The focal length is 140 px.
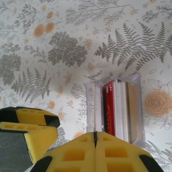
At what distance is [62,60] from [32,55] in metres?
0.114

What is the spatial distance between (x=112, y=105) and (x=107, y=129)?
0.041m

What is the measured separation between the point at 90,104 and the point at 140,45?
0.507 feet

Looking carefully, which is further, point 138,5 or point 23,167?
point 138,5

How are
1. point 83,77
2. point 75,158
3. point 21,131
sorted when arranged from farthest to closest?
point 83,77 > point 21,131 > point 75,158

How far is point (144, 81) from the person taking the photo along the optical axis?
9.93 inches

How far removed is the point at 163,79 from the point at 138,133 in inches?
4.09

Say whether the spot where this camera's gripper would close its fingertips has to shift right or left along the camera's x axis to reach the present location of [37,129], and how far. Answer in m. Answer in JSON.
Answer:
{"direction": "left", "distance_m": 0.060}

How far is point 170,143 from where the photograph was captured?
0.722 feet

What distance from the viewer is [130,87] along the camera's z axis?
0.201 m

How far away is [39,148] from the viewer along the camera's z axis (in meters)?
0.151

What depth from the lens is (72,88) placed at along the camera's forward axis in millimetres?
327

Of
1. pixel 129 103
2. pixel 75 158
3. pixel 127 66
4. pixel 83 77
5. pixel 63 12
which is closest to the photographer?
pixel 75 158

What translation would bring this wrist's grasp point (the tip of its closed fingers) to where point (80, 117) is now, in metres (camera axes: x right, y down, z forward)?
(-0.018, 0.034, 0.214)

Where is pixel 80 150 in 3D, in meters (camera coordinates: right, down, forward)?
(-0.003, 0.032, 0.070)

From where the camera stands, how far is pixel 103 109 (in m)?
0.230

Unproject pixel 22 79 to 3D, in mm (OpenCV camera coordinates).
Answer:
(-184, -18, 417)

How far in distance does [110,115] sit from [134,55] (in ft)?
0.419

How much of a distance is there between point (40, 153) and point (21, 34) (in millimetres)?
410

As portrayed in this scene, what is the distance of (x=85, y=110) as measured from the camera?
30.4cm

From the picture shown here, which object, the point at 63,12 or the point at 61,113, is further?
the point at 63,12

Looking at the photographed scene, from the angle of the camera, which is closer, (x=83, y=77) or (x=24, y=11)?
(x=83, y=77)

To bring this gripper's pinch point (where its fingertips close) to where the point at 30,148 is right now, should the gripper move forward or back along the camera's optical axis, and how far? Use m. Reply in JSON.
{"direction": "forward", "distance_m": 0.051}

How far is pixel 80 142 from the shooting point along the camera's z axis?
0.075 metres

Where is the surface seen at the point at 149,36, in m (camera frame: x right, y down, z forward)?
(0.120, -0.094, 0.258)

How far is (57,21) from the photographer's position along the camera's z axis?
38.0 centimetres

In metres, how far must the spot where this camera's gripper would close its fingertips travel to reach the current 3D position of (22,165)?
0.099
